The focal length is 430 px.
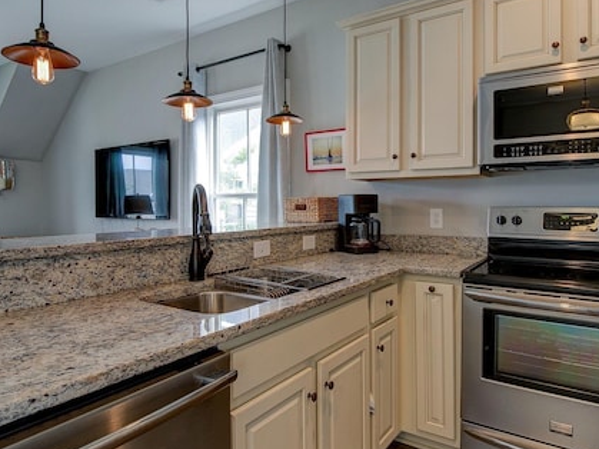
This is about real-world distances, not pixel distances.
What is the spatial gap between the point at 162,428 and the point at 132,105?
426 centimetres

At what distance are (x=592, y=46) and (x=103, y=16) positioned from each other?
3.60m

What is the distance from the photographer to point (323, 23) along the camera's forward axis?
10.2ft

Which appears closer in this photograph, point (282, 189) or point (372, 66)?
point (372, 66)

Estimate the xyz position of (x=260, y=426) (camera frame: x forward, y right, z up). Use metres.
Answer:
(1.29, -0.12, -0.61)

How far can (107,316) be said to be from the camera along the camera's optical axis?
1.25m

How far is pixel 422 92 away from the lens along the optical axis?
93.5 inches

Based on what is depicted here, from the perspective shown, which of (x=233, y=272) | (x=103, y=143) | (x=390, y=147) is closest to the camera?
(x=233, y=272)

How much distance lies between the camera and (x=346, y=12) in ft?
9.91

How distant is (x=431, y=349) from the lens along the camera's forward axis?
2108 mm

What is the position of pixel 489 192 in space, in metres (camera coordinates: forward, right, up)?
(2.49, 1.10, 0.19)

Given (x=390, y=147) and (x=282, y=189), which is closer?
(x=390, y=147)

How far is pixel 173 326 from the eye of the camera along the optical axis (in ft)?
3.83

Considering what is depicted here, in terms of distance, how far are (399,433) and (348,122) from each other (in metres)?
1.79

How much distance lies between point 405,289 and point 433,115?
0.96 metres

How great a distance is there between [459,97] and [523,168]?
0.49 m

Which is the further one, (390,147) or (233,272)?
(390,147)

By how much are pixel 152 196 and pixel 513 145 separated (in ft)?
11.2

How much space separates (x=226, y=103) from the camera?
378 cm

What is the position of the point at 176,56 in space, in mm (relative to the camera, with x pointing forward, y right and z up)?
(4171, -1203, 1644)

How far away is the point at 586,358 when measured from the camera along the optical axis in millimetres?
1718

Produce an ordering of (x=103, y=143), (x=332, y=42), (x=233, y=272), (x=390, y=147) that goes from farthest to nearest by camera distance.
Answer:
(x=103, y=143)
(x=332, y=42)
(x=390, y=147)
(x=233, y=272)
